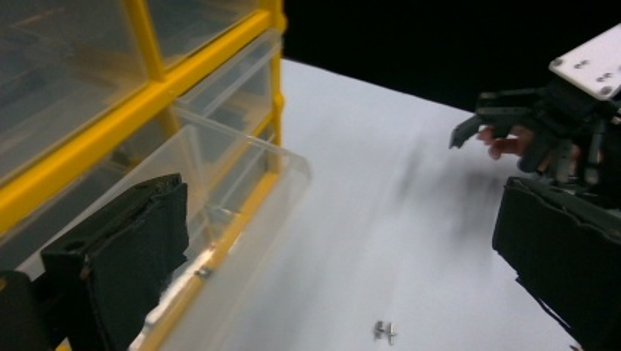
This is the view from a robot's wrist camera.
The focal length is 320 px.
The distance from the camera to the point at 318,22 comes out to 68.1 cm.
The distance separating the point at 113,130 and the point at 270,321 is roughly 22.3 cm.
In the depth comparison of the point at 492,220 and the point at 542,250, the closer one is the point at 542,250.
Comparing the point at 270,321 and the point at 66,37, the more distant object is the point at 270,321.
The point at 91,136 appears at a camera distance of 14.8 cm.
